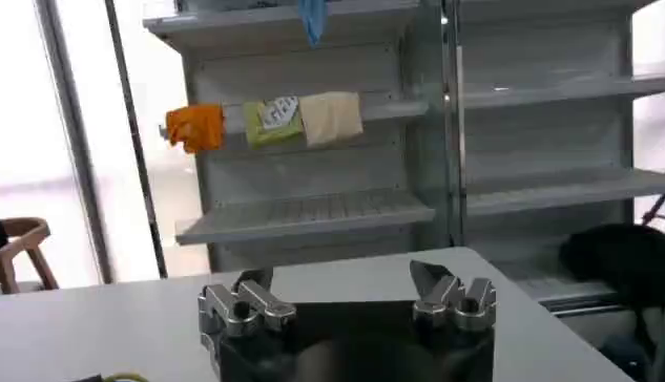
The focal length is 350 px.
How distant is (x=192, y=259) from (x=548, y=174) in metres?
1.801

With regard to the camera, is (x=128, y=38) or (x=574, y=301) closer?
(x=574, y=301)

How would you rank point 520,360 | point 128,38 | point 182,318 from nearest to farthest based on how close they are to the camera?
point 520,360 < point 182,318 < point 128,38

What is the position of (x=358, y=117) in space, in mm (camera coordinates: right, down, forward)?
(87, -243, 1151)

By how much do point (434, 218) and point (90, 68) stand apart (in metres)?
1.774

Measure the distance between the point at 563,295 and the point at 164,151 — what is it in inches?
72.75

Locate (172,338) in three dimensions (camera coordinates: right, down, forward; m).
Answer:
(-0.216, 0.199, 0.465)

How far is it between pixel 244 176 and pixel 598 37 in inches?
64.82

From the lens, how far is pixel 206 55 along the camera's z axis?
148.5 centimetres

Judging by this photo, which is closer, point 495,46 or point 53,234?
point 495,46

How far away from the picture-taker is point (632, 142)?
61.05 inches

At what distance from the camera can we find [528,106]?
1528 mm

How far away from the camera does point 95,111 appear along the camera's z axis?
1.757 metres

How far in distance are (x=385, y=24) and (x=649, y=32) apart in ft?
4.325

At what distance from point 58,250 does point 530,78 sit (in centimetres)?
253.1

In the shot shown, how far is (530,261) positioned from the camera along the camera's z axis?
152.0 centimetres

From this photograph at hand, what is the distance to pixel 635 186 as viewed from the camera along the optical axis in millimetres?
1266

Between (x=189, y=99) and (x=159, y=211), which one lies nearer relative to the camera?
(x=189, y=99)

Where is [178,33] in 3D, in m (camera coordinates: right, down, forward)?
(-0.526, -0.538, 1.194)

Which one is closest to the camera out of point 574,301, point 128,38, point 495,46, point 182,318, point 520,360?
point 520,360

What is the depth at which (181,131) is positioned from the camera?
1.137m

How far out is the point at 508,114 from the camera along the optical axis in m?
1.533

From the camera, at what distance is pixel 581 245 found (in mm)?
1338
